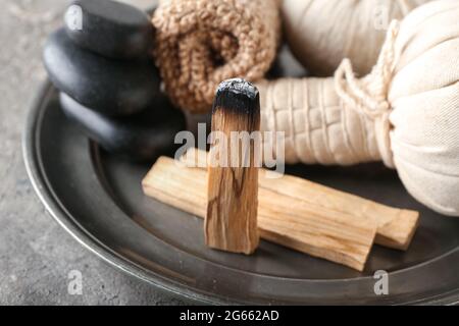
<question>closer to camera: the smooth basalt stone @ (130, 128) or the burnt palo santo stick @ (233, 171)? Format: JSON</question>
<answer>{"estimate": "burnt palo santo stick"}</answer>
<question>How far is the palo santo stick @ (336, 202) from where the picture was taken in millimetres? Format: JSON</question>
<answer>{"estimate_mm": 431}</answer>
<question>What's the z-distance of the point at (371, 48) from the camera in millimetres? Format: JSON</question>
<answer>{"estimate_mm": 458}</answer>
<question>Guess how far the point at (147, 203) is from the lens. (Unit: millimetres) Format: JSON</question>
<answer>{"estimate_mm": 449}</answer>
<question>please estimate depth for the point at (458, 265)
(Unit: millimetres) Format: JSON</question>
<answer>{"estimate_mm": 412}</answer>
